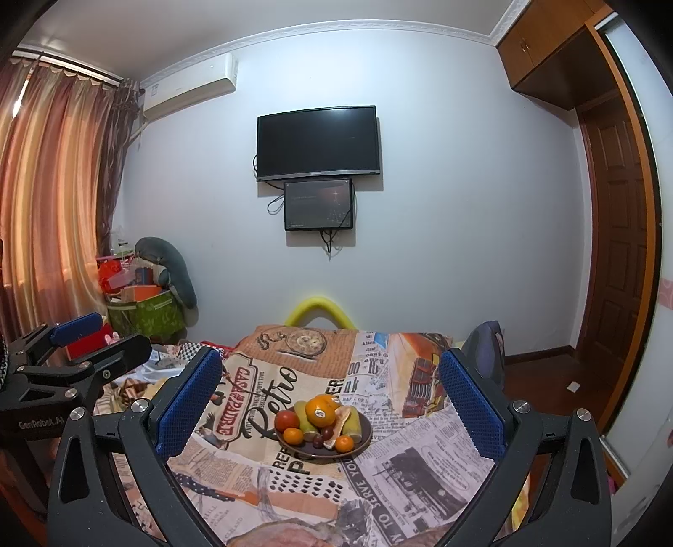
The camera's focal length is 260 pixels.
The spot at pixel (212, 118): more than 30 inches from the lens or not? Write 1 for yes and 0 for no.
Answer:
1
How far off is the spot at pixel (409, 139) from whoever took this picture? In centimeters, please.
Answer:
135.9 centimeters
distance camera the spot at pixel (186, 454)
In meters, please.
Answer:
0.347 meters
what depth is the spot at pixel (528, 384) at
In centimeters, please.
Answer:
128.1 centimeters
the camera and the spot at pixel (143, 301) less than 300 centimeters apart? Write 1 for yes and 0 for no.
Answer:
1
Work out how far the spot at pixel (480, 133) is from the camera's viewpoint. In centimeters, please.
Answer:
128.1 centimeters
